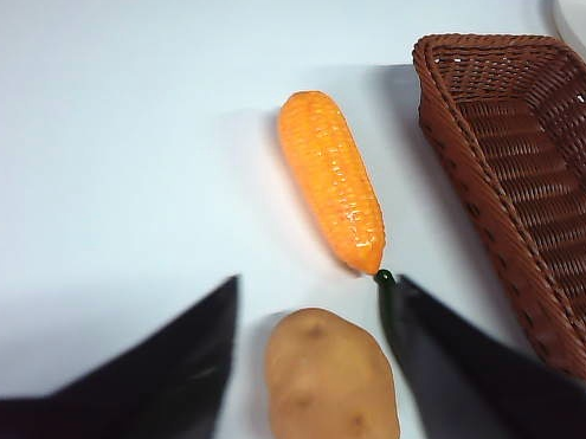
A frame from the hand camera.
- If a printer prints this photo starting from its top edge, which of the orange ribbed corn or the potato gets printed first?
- The orange ribbed corn
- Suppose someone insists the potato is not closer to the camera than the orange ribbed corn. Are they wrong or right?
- Wrong
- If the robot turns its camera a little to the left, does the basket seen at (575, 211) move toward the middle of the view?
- No
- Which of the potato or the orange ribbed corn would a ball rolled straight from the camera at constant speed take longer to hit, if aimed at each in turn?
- The orange ribbed corn
